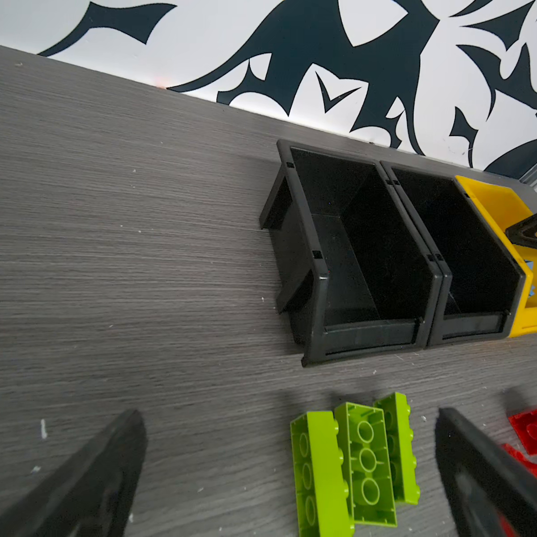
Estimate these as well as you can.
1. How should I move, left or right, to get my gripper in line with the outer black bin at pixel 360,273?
Right
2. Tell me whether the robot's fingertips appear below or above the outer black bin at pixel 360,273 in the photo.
Below
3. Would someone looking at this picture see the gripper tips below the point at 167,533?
No
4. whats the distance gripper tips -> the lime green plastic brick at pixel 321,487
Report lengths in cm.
Approx. 10.9 cm
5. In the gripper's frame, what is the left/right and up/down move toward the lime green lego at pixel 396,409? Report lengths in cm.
Right: 8.2 cm, then down: 10.3 cm
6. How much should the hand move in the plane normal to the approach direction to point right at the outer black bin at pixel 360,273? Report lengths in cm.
Right: 8.5 cm, then down: 7.5 cm
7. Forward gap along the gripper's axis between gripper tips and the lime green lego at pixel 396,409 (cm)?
Approx. 8.7 cm
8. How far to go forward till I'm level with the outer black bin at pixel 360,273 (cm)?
Approx. 22.6 cm
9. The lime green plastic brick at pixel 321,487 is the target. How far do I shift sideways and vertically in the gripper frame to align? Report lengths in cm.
Right: 2.2 cm, then down: 10.0 cm
